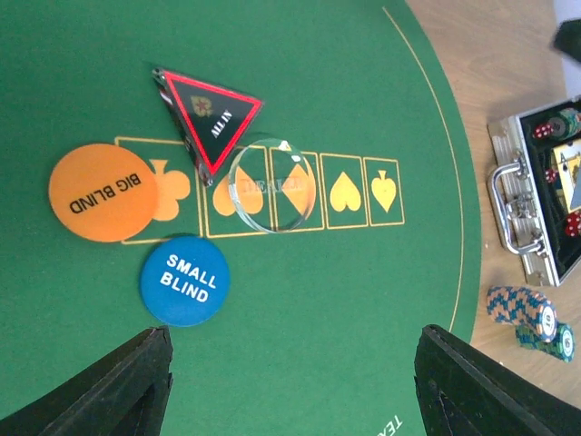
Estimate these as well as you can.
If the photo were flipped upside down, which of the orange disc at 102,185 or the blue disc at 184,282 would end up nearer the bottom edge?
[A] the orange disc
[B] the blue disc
A

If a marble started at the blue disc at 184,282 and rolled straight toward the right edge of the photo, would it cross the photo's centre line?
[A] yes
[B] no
A

